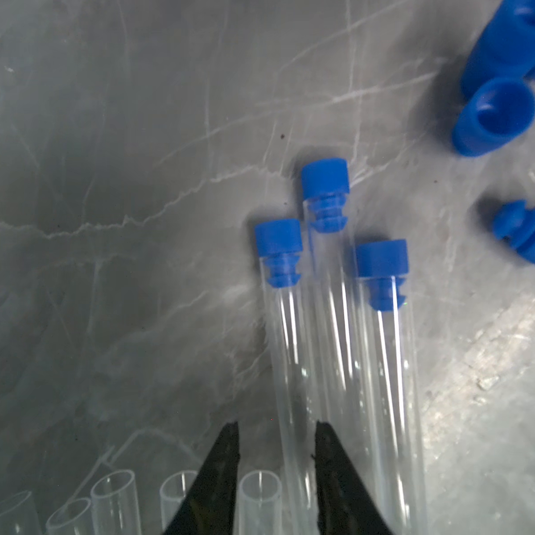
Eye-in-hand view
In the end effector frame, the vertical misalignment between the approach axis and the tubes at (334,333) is 21 millimeters up.
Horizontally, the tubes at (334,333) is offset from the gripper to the right.
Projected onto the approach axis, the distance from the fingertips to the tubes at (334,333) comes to 23 millimeters.
